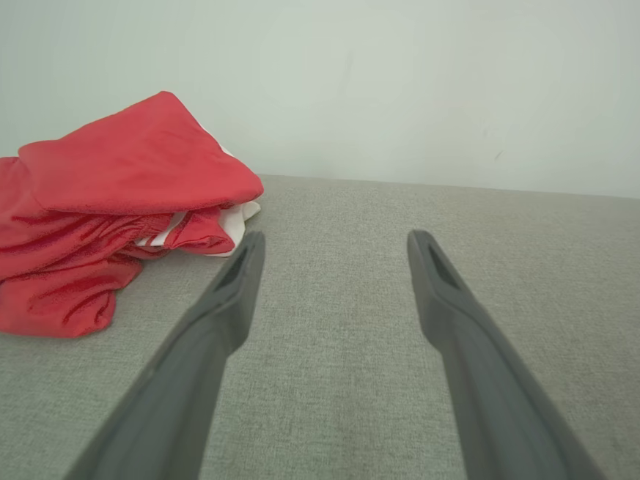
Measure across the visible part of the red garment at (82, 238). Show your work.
True size: about 12.6 cm
Endpoints: (25, 146), (114, 289)
Size in the image = sqrt((114 - 25)^2 + (289 - 146)^2) = 168 px
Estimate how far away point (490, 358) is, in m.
0.069
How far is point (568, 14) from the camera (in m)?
0.510
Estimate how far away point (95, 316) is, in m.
0.237
